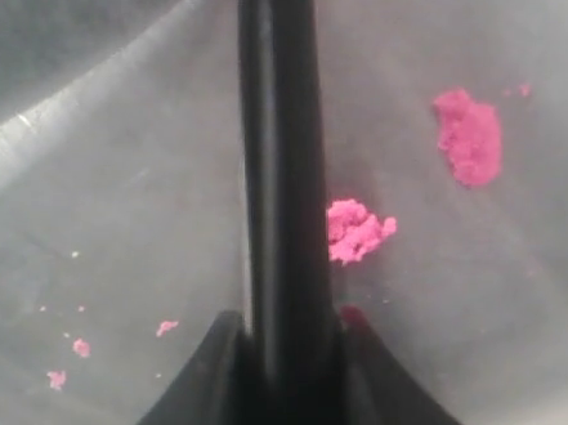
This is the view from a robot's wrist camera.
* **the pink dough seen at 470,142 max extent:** 2.2 centimeters
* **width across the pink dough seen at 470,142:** 1.4 centimeters
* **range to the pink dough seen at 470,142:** 14.2 centimeters
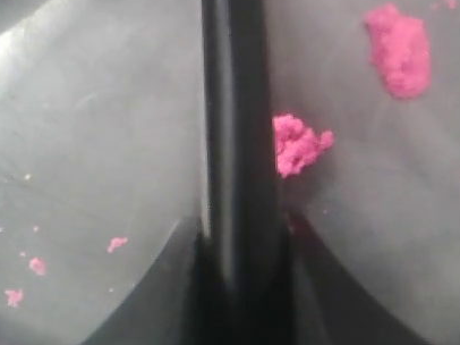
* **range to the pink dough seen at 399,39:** 13.4 centimeters
